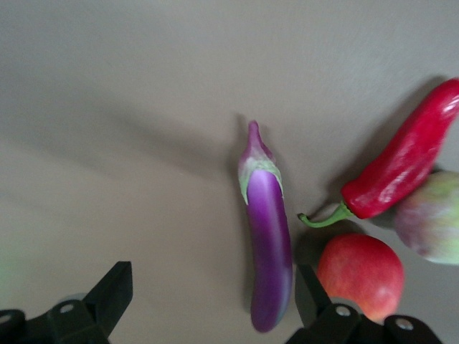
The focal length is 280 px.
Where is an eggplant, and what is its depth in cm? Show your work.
Location: (269, 243)
Opposite edges: (250, 227), (287, 224)
Size in the image = √((287 - 250)² + (227 - 224)²) = 37 px
Actual size ≈ 3.4 cm
Distance = focal length × actual size / size in the image = 280 × 3.4 / 37 = 25.7 cm
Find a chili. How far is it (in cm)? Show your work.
Location: (402, 168)
Opposite edges: (382, 152), (415, 187)
Size in the image = √((415 - 382)² + (187 - 152)²) = 48 px
Actual size ≈ 3.9 cm
Distance = focal length × actual size / size in the image = 280 × 3.9 / 48 = 22.8 cm
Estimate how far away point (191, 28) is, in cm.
22.4
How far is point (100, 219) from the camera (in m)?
0.31
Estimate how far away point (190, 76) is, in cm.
23.9
